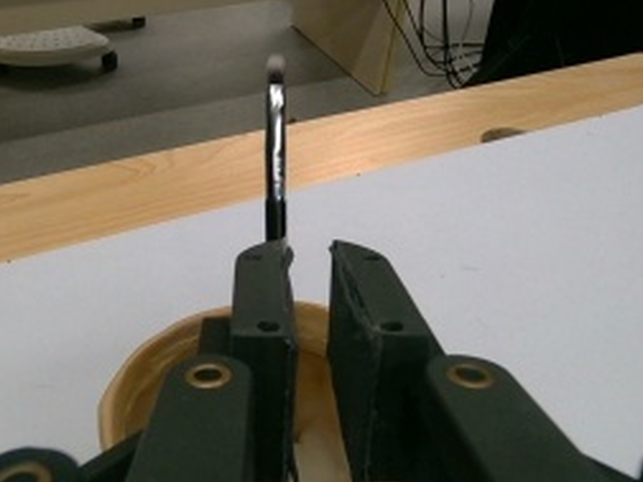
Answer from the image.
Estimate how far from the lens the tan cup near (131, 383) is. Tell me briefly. The tan cup near (131, 383) lies at roughly 12.2 cm from the camera.
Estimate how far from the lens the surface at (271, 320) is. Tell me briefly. The surface at (271, 320) lies at roughly 8.0 cm from the camera.
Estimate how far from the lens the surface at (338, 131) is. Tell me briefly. The surface at (338, 131) lies at roughly 41.1 cm from the camera.
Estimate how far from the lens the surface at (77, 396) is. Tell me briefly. The surface at (77, 396) lies at roughly 20.9 cm from the camera.
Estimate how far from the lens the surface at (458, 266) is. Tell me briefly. The surface at (458, 266) lies at roughly 29.0 cm from the camera.
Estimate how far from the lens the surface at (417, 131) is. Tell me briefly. The surface at (417, 131) lies at roughly 42.2 cm from the camera.
